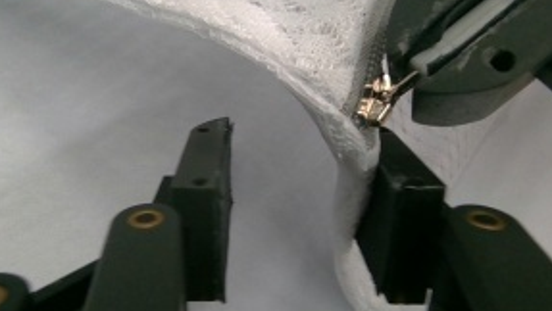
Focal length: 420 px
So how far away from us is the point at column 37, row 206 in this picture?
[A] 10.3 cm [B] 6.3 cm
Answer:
A
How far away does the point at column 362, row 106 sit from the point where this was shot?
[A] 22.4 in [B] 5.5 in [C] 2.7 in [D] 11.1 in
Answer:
C
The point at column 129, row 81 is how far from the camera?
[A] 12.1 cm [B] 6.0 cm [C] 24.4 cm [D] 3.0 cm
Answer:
A
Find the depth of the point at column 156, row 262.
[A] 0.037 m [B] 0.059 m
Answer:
B
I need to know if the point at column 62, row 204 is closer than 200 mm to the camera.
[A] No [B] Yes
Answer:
B
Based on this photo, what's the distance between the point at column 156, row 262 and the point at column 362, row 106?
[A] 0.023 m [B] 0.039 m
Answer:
B
